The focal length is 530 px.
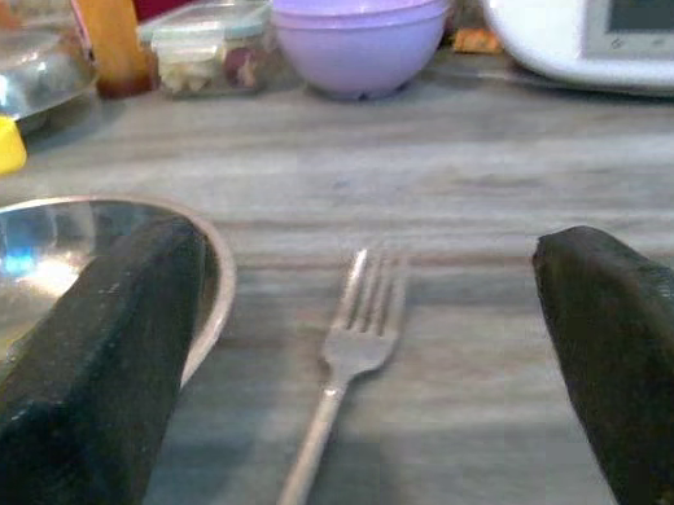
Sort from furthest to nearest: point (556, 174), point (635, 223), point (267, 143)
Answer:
point (267, 143)
point (556, 174)
point (635, 223)

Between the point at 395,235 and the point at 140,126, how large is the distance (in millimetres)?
251

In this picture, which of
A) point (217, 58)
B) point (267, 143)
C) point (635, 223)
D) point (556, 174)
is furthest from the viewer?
point (217, 58)

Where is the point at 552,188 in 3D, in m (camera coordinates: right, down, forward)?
(0.111, -0.033, 0.269)

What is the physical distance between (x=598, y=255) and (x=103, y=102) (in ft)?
1.533

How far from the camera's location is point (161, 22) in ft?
1.432

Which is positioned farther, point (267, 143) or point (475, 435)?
point (267, 143)

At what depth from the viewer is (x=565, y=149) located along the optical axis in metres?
0.309

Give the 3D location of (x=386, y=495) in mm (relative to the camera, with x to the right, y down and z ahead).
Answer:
(13, 63, 139)

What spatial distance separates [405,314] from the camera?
19.6 cm

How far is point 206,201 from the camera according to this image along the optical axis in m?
0.283

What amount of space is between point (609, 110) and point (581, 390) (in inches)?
12.95

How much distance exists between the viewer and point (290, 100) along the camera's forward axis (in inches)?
16.56

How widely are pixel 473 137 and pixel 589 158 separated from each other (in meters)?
0.070

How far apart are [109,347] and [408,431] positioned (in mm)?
111

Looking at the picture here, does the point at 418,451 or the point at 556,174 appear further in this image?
the point at 556,174

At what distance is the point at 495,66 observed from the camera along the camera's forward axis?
1.461 ft

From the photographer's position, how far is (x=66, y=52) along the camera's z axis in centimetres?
39.5

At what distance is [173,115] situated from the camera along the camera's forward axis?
16.18 inches

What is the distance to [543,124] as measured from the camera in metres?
0.342

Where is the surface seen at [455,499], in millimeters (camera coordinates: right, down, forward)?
(30, 63, 136)

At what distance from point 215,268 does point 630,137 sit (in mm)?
270

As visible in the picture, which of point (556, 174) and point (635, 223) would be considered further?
point (556, 174)
